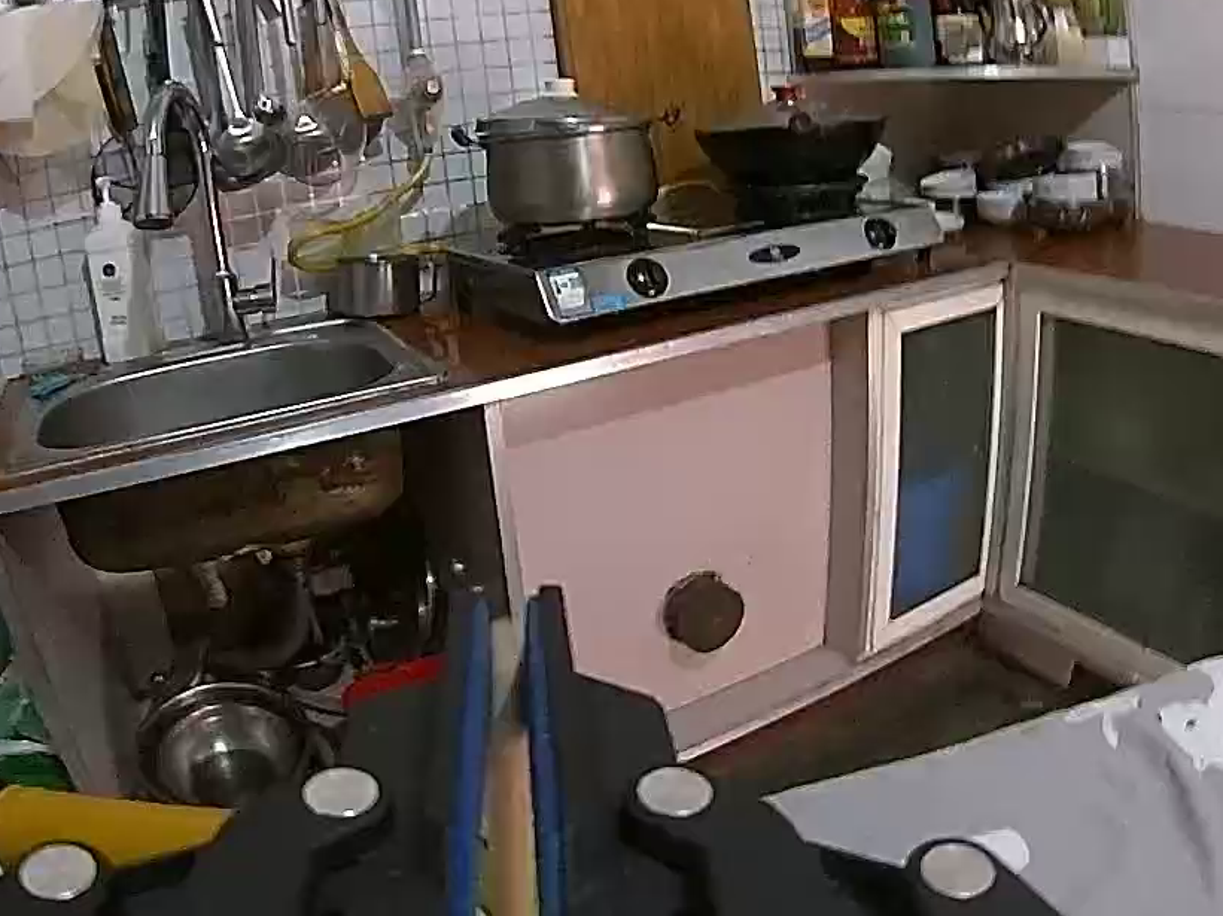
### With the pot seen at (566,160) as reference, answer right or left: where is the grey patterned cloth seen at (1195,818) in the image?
right

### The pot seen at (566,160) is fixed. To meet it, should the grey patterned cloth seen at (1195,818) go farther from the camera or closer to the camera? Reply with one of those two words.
farther

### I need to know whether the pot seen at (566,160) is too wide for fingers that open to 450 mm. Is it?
no

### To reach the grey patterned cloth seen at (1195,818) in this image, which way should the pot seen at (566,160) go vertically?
down

